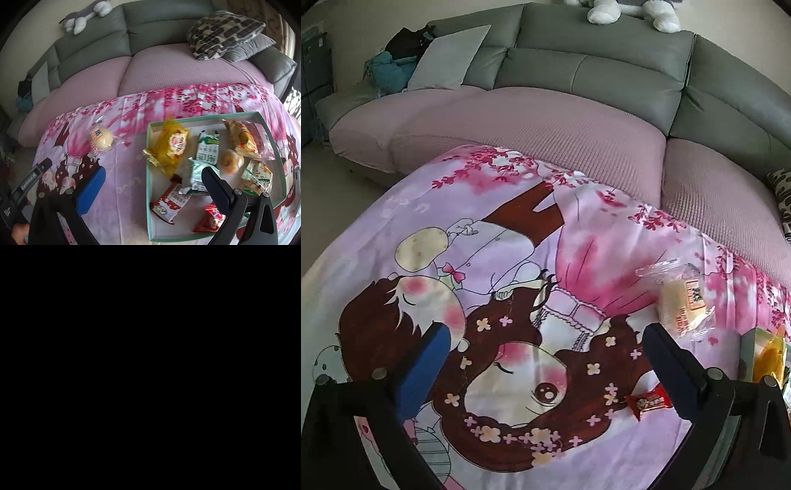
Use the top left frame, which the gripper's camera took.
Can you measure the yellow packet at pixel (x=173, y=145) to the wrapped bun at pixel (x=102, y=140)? Approx. 0.159 m.
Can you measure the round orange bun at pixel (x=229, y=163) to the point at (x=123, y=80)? Approx. 0.516 m.
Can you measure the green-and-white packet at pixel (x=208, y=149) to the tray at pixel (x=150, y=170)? Approx. 0.114 m.
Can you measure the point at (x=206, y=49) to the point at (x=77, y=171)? Approx. 0.651 m.
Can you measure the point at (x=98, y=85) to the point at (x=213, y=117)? Approx. 0.535 m.
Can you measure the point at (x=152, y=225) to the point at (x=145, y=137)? Approx. 0.188 m.
